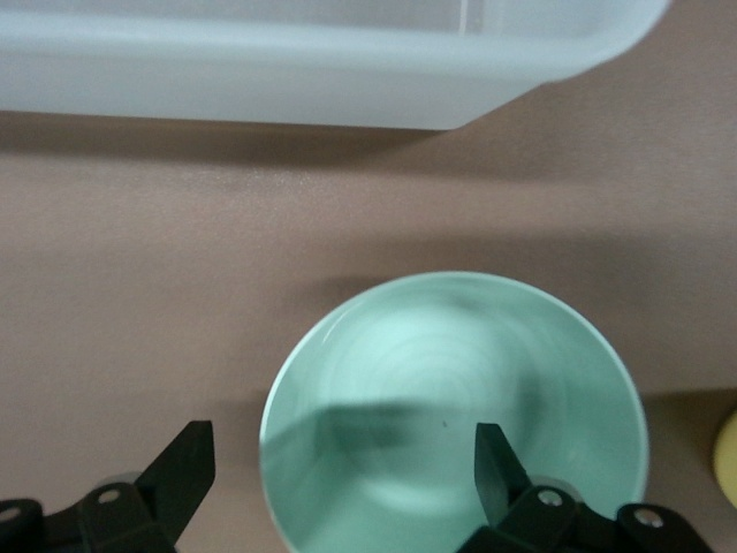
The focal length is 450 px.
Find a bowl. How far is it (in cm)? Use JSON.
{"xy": [377, 402], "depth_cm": 17.8}
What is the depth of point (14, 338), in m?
0.178
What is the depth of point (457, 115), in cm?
13.7
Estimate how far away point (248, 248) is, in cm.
17.1
